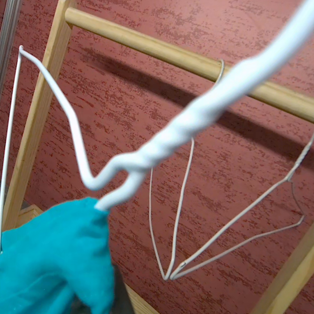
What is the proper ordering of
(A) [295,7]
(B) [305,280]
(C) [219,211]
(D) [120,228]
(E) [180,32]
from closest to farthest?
(B) [305,280] < (A) [295,7] < (E) [180,32] < (C) [219,211] < (D) [120,228]

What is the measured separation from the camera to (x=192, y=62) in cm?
40.4

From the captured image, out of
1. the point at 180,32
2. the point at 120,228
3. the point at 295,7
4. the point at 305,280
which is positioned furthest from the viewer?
the point at 120,228

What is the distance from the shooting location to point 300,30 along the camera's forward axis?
7.5 centimetres

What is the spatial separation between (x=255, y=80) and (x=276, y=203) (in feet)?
1.828

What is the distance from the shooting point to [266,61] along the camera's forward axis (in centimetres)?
7.6

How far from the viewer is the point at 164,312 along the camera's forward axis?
0.707 metres

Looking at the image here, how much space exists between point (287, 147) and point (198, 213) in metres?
0.220

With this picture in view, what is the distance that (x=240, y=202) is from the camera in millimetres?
604

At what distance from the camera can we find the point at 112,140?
672 millimetres

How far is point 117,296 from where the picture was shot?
0.080m

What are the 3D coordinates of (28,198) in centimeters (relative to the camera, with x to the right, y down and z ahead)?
(-44.2, 13.7, 81.4)

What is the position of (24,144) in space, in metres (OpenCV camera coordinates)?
(-0.296, -0.026, 0.517)

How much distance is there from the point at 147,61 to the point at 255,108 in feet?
0.816

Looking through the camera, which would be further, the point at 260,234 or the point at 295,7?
the point at 260,234

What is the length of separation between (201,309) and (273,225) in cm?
25.8

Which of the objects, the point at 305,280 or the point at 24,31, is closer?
the point at 305,280

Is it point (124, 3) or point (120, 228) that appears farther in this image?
point (120, 228)

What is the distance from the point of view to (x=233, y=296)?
2.112ft

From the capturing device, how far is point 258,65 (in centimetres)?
7.6

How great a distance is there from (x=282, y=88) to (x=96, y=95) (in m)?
0.437

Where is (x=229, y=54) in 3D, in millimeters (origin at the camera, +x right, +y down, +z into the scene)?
(142, -198, 557)

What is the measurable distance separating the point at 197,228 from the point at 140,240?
155mm
